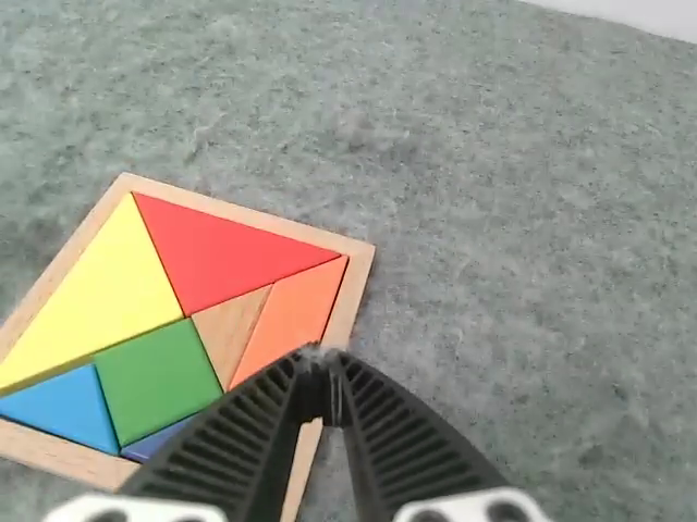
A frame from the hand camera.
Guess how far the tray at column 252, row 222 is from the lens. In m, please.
It's roughly 0.229 m from the lens.
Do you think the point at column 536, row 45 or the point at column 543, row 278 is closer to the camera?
The point at column 543, row 278 sits closer.
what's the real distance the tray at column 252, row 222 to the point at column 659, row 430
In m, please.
Somewhere around 0.192 m.
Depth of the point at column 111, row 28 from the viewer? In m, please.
Approximately 0.302 m.
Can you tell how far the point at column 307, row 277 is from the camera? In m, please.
I'd estimate 0.215 m.
